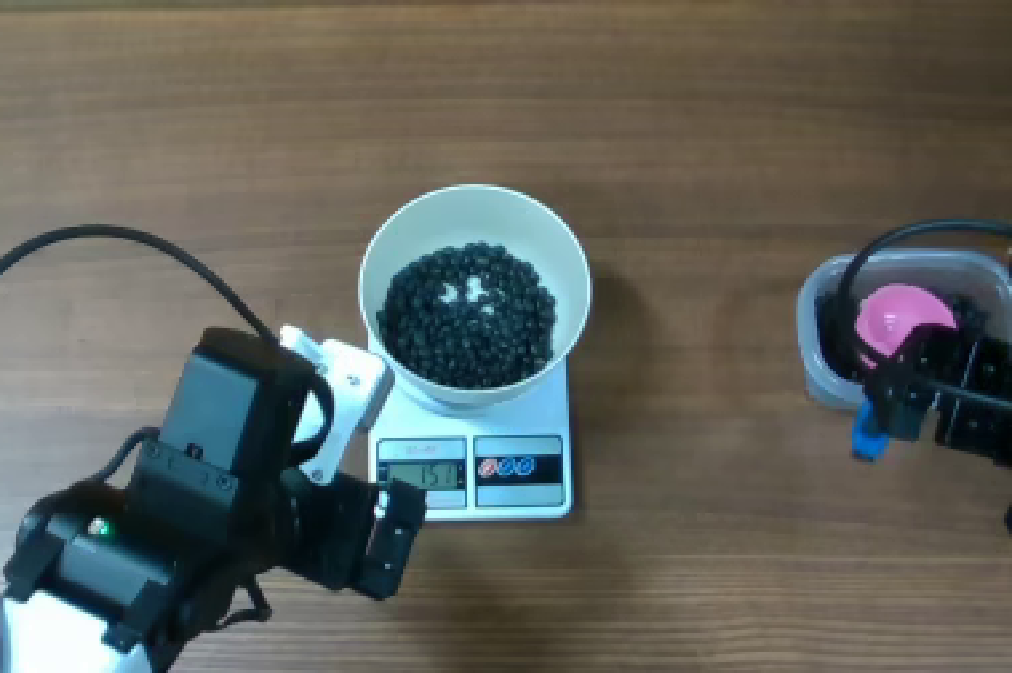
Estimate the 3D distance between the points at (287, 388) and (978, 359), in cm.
39.3
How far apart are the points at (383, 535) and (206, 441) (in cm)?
15.9
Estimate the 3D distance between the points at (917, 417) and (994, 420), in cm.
4.2
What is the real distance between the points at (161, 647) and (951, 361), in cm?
47.3
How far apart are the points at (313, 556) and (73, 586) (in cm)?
19.6
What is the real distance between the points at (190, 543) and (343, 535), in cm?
16.0
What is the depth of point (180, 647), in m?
0.540
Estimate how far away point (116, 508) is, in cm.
52.2
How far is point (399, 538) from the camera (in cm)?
67.8
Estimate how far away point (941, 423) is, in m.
0.695
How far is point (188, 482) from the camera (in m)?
0.555
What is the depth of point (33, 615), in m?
0.489
